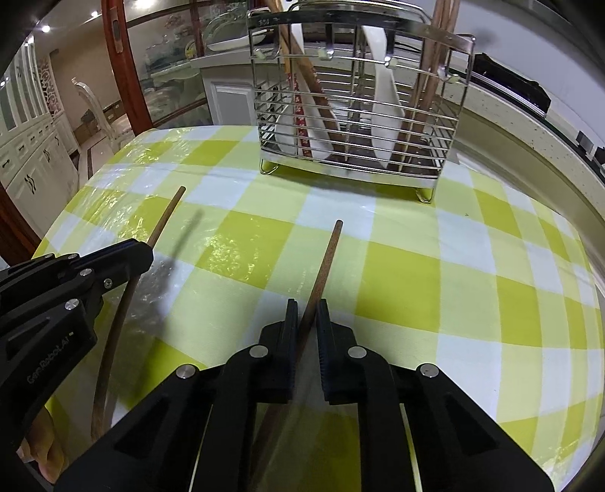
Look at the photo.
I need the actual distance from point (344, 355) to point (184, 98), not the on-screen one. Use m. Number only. 2.493
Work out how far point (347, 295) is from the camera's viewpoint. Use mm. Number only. 137
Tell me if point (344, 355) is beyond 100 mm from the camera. No.
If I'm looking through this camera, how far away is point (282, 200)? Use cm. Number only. 18.7
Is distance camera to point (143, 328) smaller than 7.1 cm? No.
